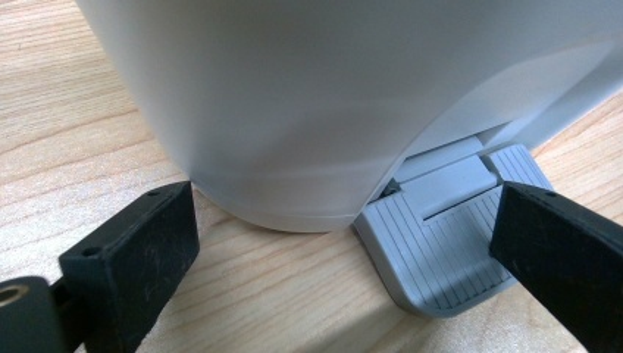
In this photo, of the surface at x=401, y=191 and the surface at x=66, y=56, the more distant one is the surface at x=66, y=56.
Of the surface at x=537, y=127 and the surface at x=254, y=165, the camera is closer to the surface at x=254, y=165.
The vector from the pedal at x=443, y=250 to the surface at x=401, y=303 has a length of 2 cm.
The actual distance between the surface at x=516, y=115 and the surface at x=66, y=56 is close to 16 cm.
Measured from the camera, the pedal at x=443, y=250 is 10 cm away.
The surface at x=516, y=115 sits 9 cm from the camera.
